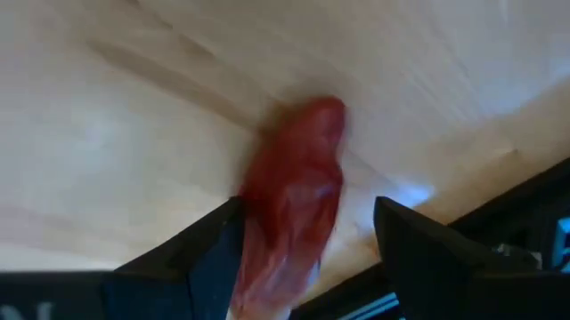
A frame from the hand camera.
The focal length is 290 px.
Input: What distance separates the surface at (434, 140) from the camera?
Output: Looks like 106 millimetres.
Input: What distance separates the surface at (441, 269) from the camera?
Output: Looks like 68 millimetres.
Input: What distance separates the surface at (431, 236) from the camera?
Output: Looks like 71 millimetres.
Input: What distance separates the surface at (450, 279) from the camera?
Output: Looks like 65 millimetres.
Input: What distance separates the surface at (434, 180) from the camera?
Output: Looks like 123 millimetres.
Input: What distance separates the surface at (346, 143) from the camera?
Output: Looks like 101 millimetres.
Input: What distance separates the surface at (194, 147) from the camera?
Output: The surface at (194, 147) sits about 90 millimetres away.
